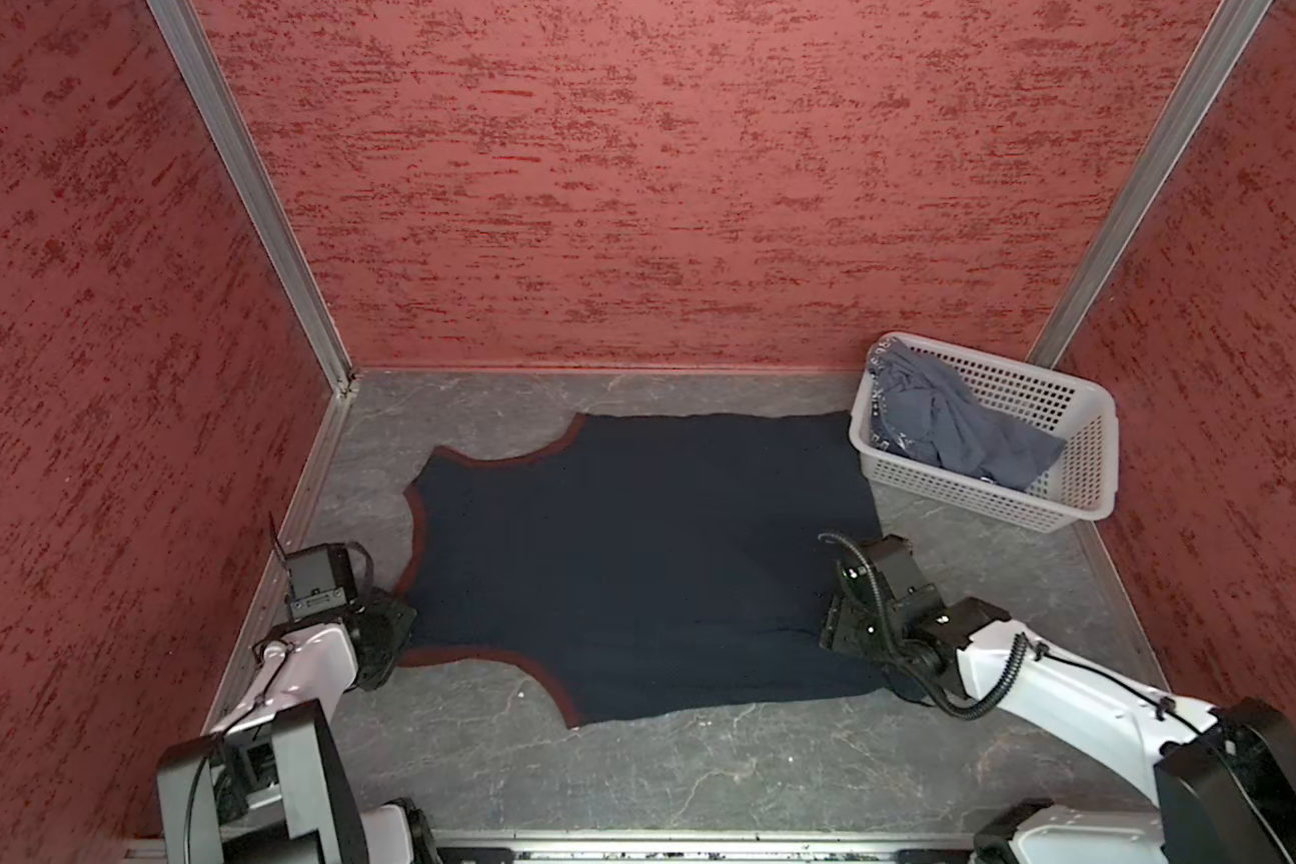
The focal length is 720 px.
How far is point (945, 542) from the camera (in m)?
1.040
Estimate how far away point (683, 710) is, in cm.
87.3
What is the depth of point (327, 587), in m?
0.715
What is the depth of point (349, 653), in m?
0.632
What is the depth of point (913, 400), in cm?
104.0
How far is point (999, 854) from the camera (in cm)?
66.5
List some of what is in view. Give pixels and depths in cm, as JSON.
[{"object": "white plastic laundry basket", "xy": [988, 434], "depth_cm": 109.3}, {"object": "grey blue tank top", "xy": [920, 407], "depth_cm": 103.7}]
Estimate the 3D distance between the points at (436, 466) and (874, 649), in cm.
68.5
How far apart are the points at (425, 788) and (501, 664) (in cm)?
16.0
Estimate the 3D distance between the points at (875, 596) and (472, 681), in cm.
50.2
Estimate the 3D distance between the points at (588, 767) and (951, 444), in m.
0.660
